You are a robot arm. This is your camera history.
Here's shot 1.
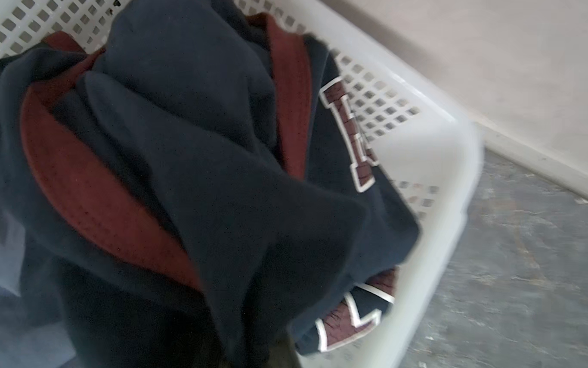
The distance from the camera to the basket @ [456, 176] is 0.23 meters.
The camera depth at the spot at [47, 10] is 0.19 meters.
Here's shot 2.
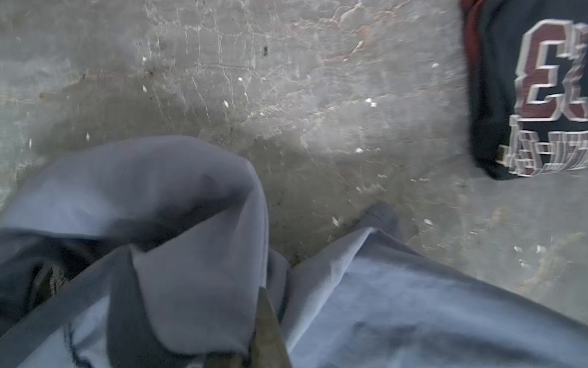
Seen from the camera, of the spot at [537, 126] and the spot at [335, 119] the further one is the spot at [537, 126].
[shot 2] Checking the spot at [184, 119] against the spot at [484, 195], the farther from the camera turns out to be the spot at [484, 195].
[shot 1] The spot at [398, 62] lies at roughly 0.23 meters from the camera.
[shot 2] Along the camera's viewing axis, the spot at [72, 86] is 0.20 meters out.
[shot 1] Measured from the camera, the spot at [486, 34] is 0.25 meters away.
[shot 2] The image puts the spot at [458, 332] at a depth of 0.23 meters.
